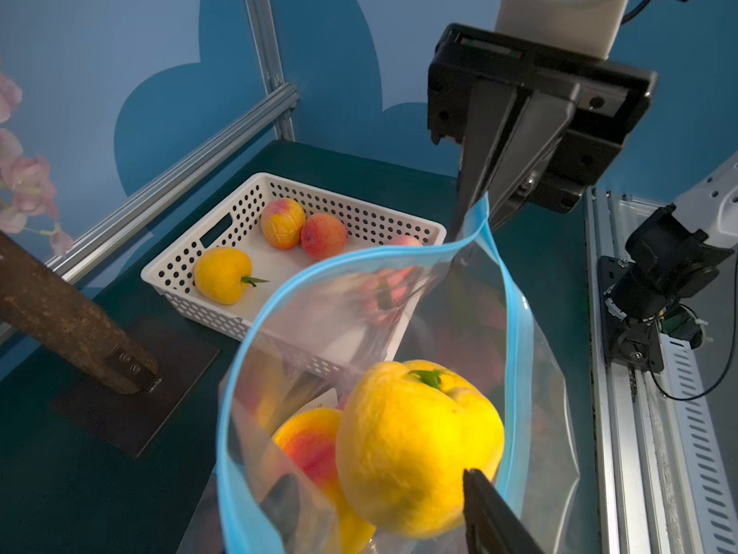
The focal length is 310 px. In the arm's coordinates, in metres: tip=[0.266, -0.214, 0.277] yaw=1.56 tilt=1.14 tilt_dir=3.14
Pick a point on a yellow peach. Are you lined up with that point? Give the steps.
Yellow peach: at (418, 445)
Spot straight below the gripper: (381, 484)
Offset right in the image: about 0.013 m
Offset up in the image: about 0.009 m
Image right, in the arm's axes = (cos(yaw), sin(yaw)) = (cos(1.56), sin(1.56)) = (0.011, 1.000)
Image up, in the arm's axes = (-sin(yaw), cos(yaw)) = (-1.000, 0.011)
Move = offset right * image right + offset up * image up = 0.013 * (0.011, 1.000) + 0.009 * (-1.000, 0.011) = (-0.009, 0.013) m
New position = tip + move = (0.266, -0.214) + (-0.009, 0.013) = (0.257, -0.201) m
Distance to move = sqrt((-0.009)^2 + 0.013^2) = 0.016 m
Lined up (within 0.02 m)? 0.016 < 0.02, so yes
